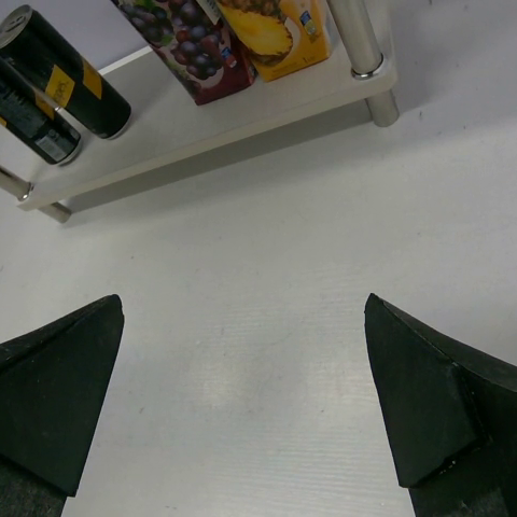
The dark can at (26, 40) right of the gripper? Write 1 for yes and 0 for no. 0
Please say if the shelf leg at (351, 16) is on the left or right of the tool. right
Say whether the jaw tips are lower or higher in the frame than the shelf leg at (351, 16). lower
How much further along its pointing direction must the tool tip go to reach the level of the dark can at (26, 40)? around 32.6 centimetres
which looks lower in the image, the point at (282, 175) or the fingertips the fingertips
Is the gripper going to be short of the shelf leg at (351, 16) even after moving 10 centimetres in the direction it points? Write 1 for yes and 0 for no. 1
